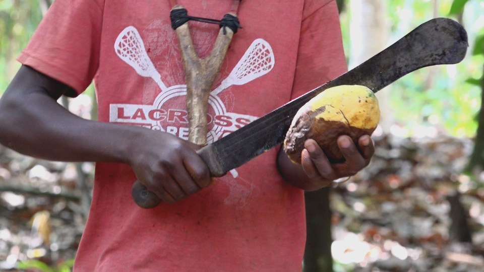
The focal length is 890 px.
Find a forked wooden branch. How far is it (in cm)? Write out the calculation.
Pixel: (200, 77)
Endpoints: (182, 6), (196, 143)
Span in the image = √((196 - 182)² + (143 - 6)²) = 138 px
Physical span ≈ 22.7 cm
Depth = focal length · physical span / span in the image = 890 · 22.7 / 138 = 146.4 cm
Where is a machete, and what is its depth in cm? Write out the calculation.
Pixel: (368, 73)
Endpoints: (134, 199), (462, 28)
Span in the image = √((462 - 134)² + (199 - 28)²) = 370 px
Physical span ≈ 58.1 cm
Depth = focal length · physical span / span in the image = 890 · 58.1 / 370 = 139.8 cm
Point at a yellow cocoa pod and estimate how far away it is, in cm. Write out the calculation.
Pixel: (333, 120)
Endpoints: (284, 147), (375, 97)
Span in the image = √((375 - 284)² + (147 - 97)²) = 104 px
Physical span ≈ 15.8 cm
Depth = focal length · physical span / span in the image = 890 · 15.8 / 104 = 135.2 cm
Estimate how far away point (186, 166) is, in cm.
135.5
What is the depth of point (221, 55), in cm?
147.8
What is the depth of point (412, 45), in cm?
138.5
